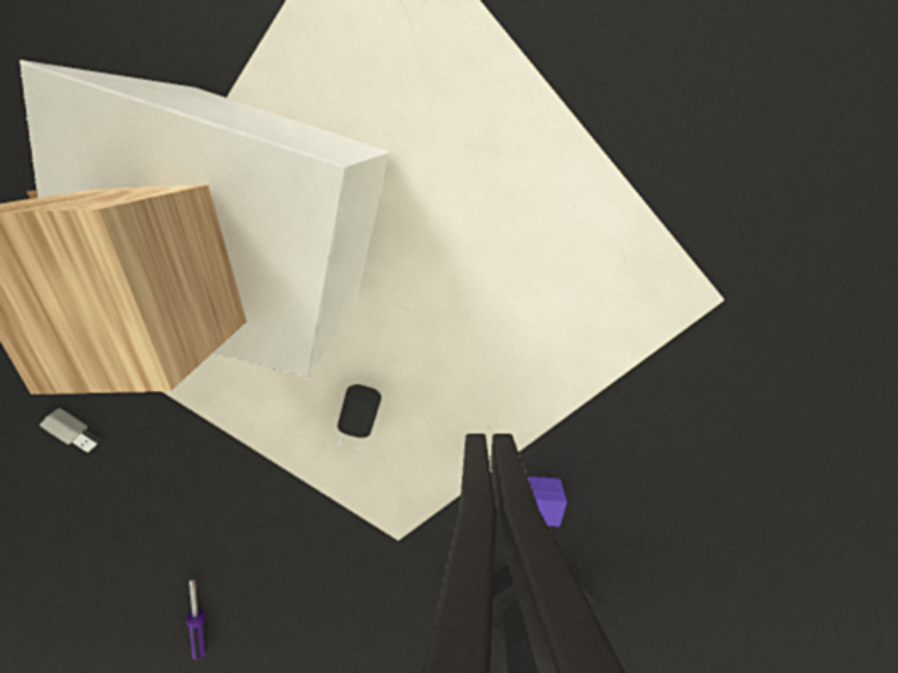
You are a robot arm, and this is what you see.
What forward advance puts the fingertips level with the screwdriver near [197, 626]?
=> 14.6 centimetres
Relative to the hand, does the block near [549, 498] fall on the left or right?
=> right
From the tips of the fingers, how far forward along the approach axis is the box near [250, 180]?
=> 6.4 centimetres
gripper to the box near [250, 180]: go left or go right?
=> left
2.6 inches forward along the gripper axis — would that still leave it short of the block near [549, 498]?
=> yes
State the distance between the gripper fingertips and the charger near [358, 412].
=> 17.5 centimetres
